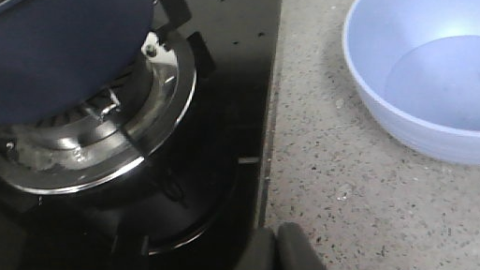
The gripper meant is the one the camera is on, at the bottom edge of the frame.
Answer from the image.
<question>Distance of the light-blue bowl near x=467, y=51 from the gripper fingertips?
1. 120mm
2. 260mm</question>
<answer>2</answer>
